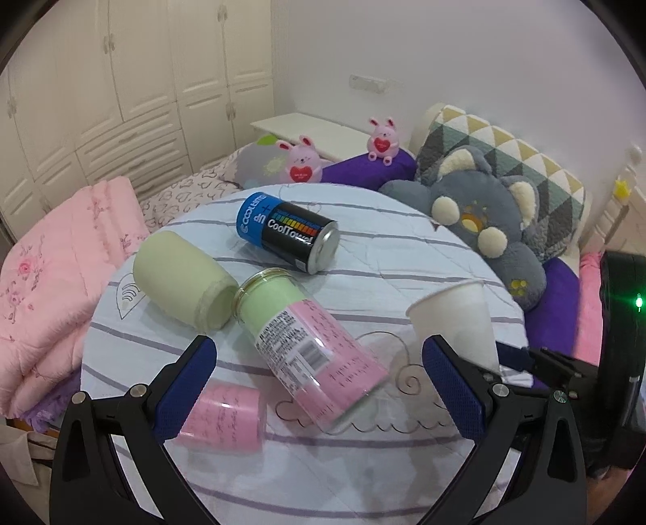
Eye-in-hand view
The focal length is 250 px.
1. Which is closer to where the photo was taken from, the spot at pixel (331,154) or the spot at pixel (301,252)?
The closer one is the spot at pixel (301,252).
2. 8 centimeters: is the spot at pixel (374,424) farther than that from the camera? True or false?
True.
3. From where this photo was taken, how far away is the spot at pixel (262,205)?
26.8 centimeters or so.
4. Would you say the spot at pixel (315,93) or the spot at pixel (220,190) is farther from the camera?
The spot at pixel (315,93) lies farther out.
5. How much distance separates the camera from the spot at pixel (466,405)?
Around 6.4 centimeters.
